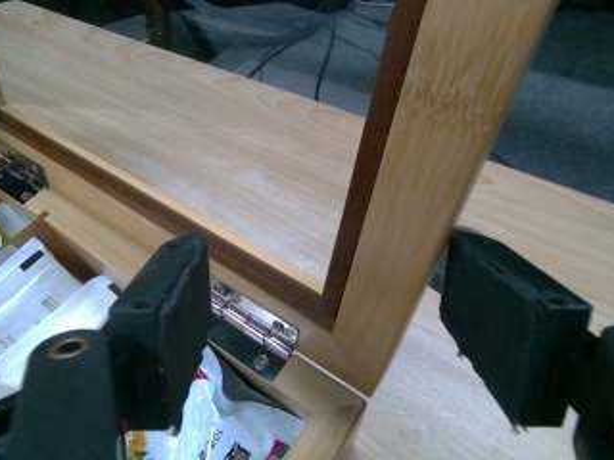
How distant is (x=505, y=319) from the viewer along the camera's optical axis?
0.246ft

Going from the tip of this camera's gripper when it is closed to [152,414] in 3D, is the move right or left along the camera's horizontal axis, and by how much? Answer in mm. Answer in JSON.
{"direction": "left", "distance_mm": 30}

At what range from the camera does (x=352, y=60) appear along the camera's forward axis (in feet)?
4.875

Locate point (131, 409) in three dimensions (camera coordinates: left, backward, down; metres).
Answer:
(0.030, -0.069, 0.030)

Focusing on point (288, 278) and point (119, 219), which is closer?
point (288, 278)

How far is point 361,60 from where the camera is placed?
148.4cm

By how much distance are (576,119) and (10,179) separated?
4.803 feet

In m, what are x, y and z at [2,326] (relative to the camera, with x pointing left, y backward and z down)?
(0.121, -0.160, 0.039)

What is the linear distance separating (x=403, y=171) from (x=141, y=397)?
64 mm

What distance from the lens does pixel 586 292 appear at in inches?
8.82

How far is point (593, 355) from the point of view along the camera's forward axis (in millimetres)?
67

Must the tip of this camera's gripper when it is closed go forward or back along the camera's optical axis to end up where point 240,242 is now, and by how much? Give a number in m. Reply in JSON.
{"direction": "forward", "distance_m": 0.028}

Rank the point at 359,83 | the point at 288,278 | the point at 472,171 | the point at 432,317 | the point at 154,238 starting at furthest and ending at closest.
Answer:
the point at 359,83
the point at 432,317
the point at 154,238
the point at 288,278
the point at 472,171

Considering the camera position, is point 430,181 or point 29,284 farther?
point 29,284

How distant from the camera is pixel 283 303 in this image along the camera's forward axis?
0.421ft

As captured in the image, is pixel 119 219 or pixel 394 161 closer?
pixel 394 161

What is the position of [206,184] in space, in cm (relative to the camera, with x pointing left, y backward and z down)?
(6.8, -27.8, -3.0)

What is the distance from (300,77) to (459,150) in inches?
57.16

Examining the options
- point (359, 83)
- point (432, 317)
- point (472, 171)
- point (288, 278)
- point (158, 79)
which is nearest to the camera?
point (472, 171)

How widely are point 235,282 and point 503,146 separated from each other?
1.252 metres

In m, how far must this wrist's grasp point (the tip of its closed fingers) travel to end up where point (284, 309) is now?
0.027

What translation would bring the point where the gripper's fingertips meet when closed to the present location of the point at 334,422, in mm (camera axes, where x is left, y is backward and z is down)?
(-4, -8, 49)

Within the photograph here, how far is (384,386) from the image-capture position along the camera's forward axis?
0.651 ft

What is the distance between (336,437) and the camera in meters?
0.119

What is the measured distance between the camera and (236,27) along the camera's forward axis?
1.497 meters

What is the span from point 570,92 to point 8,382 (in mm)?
1594

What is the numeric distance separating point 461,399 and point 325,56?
1.488m
